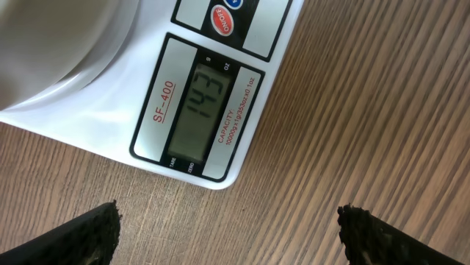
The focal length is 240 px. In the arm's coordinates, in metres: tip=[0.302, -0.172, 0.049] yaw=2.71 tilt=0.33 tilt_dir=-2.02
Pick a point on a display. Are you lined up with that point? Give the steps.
Display: at (189, 142)
Where the gripper would land: (233, 181)
Error right in the picture: about -0.024 m
Error up in the picture: about 0.023 m
Picture right, in the arm's axes = (cos(yaw), sin(yaw)) = (cos(2.71), sin(2.71)) = (-0.908, 0.418)
Picture up, in the arm's axes = (-sin(yaw), cos(yaw)) = (-0.418, -0.908)
Move = error right * picture right + error up * picture up = -0.024 * (-0.908, 0.418) + 0.023 * (-0.418, -0.908) = (0.012, -0.031) m
Target = tip + move = (0.302, -0.172) + (0.012, -0.031) = (0.314, -0.203) m
Distance to move = sqrt(0.012^2 + (-0.031)^2) = 0.033 m
Lined up (within 0.02 m)? 0.033 >= 0.02, so no
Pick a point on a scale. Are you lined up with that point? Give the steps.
Scale: at (164, 115)
Where the gripper would land: (233, 181)
Error right in the picture: about -0.037 m
Error up in the picture: about 0.038 m
Picture right, in the arm's axes = (cos(yaw), sin(yaw)) = (cos(2.71), sin(2.71)) = (-0.908, 0.418)
Picture up, in the arm's axes = (-sin(yaw), cos(yaw)) = (-0.418, -0.908)
Move = error right * picture right + error up * picture up = -0.037 * (-0.908, 0.418) + 0.038 * (-0.418, -0.908) = (0.018, -0.050) m
Target = tip + move = (0.302, -0.172) + (0.018, -0.050) = (0.320, -0.222) m
Distance to move = sqrt(0.018^2 + (-0.050)^2) = 0.053 m
Lined up (within 0.02 m)? 0.053 >= 0.02, so no
